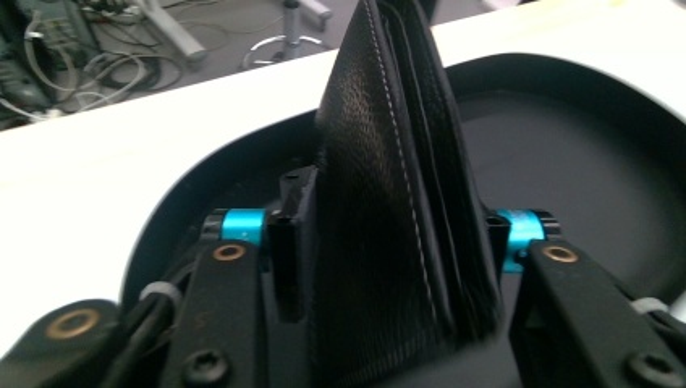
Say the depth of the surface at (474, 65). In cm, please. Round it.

I'd estimate 22 centimetres.

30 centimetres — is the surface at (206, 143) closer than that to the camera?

Yes.

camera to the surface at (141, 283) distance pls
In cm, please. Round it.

Around 12 centimetres.

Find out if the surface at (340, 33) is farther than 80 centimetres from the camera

Yes.

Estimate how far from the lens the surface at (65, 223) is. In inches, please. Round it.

6 inches or so.

